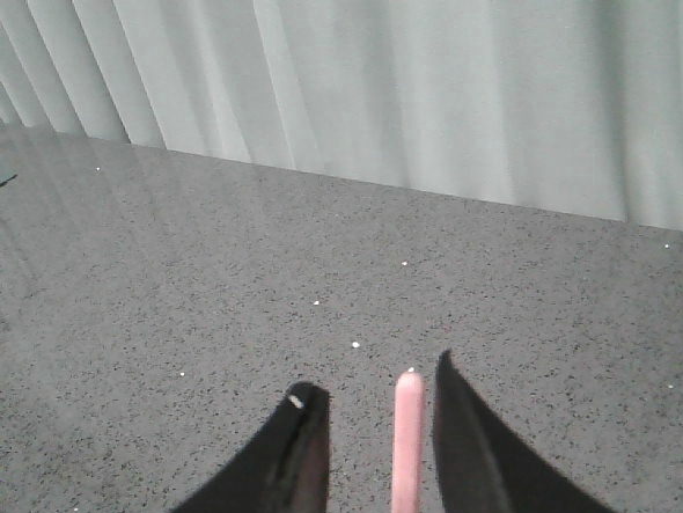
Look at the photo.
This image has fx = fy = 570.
distance from camera to the chopstick ... 13.8 cm.
sideways offset of the chopstick from fingertips ... Right by 0.7 cm.
